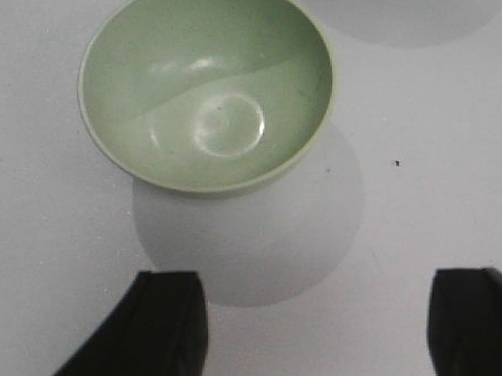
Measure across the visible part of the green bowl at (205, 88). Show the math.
Real span ≈ 13.4 cm
Edges: (78, 86), (331, 86)
Span in the image = 331 − 78 = 253 px
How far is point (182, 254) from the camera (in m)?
0.311
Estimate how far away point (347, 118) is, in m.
0.356
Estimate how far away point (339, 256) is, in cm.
31.5
